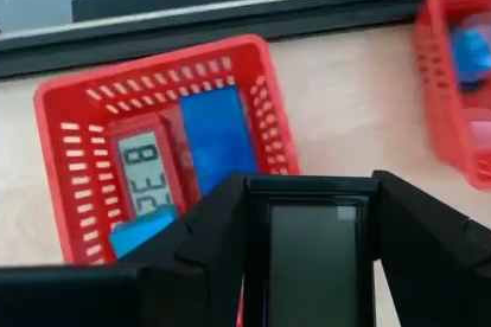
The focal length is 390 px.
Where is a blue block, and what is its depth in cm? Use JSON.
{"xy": [212, 109], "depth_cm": 21.7}
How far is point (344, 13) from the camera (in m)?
0.232
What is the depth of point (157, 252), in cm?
6.2
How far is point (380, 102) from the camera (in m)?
0.242
